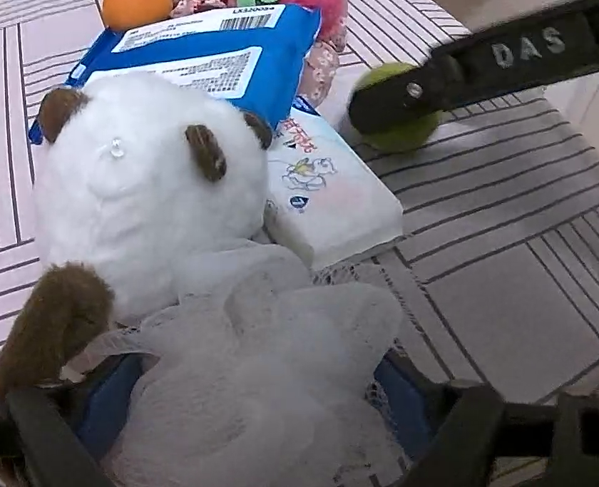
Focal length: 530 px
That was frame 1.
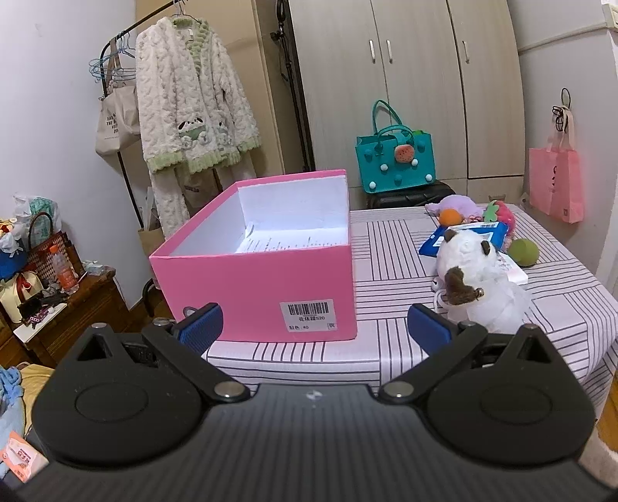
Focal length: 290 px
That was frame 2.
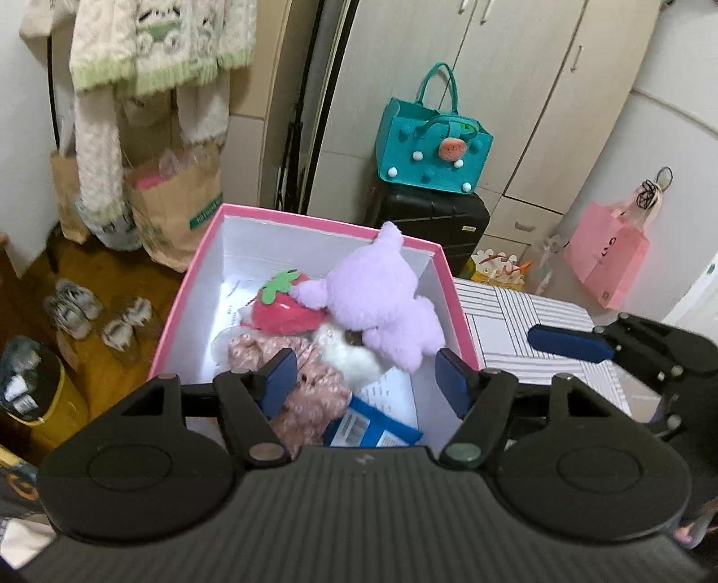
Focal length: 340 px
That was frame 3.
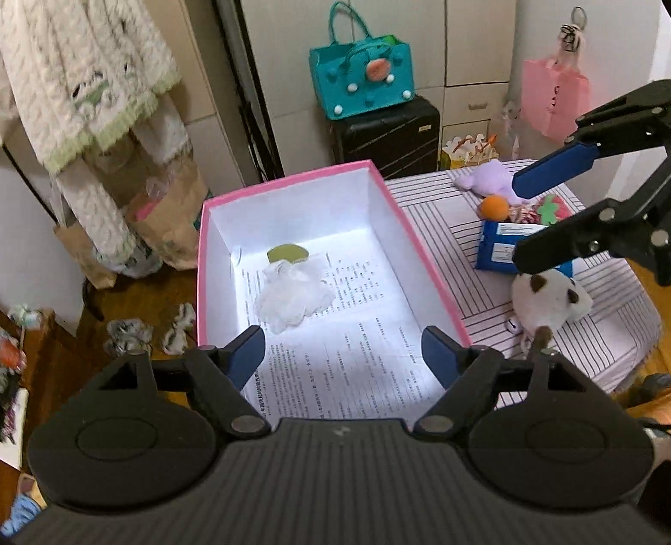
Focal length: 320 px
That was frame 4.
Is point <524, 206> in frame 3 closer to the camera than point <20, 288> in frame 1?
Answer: no
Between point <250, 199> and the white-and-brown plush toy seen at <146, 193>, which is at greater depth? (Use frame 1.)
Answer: point <250, 199>
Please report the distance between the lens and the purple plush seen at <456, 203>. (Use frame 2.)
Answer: approximately 19 in
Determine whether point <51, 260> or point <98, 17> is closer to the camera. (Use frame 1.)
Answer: point <51, 260>
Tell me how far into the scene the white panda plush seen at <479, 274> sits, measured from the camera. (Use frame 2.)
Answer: approximately 11 in
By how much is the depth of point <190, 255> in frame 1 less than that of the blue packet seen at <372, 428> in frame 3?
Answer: 4 in
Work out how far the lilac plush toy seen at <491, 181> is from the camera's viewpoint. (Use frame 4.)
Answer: approximately 17 in
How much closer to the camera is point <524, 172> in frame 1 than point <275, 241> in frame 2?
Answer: 10 in
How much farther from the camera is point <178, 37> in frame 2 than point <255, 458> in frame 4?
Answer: 29 in
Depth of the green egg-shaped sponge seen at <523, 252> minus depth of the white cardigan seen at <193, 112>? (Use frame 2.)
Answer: approximately -23 in
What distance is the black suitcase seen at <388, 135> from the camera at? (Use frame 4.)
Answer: approximately 36 in
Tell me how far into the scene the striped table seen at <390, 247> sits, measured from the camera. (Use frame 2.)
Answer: approximately 17 in
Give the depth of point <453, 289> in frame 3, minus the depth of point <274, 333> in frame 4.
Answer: -3 in
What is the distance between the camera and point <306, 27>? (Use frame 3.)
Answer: approximately 35 in
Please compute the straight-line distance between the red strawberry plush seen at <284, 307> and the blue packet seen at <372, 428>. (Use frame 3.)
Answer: approximately 5 in
